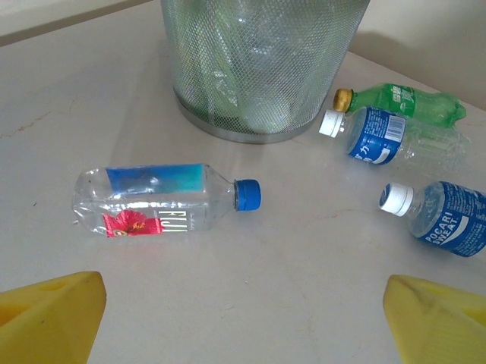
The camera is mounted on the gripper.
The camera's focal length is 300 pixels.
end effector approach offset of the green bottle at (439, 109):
30.7 centimeters
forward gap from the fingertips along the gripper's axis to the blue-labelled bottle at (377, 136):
25.1 centimeters
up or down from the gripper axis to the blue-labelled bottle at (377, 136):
down
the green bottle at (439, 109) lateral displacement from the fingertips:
right 24.5 centimeters
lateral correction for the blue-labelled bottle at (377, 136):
right 14.7 centimeters
